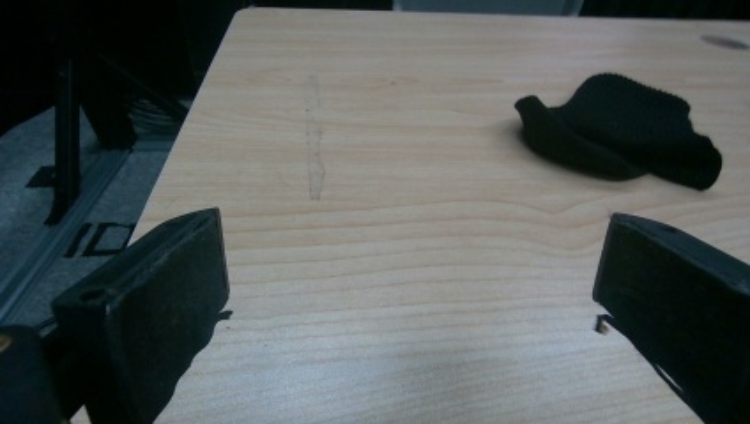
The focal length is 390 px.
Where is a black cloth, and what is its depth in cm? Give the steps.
Location: (618, 135)
Endpoints: (521, 116), (707, 138)
Span in the image = √((707 - 521)² + (138 - 116)²) = 187 px
Actual span ≈ 10.2 cm
Depth = focal length · actual span / span in the image = 390 · 10.2 / 187 = 21.3 cm
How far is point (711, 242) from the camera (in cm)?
18.6
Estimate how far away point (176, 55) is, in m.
1.247
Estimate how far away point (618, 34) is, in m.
0.443
